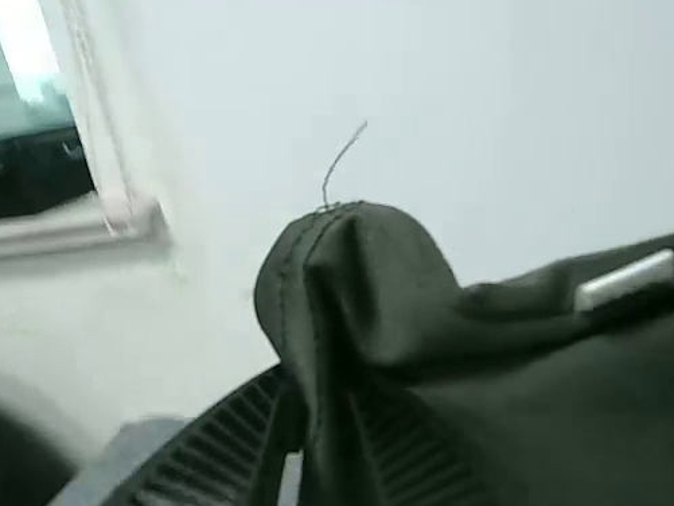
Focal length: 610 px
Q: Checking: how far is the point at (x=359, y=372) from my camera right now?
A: 127 millimetres
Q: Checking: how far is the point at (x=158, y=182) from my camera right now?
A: 597 millimetres
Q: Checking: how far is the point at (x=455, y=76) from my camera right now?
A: 515 millimetres
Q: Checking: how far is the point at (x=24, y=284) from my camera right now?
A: 666 millimetres
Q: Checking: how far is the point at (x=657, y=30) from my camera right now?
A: 480 millimetres
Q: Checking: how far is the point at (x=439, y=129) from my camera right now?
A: 532 millimetres
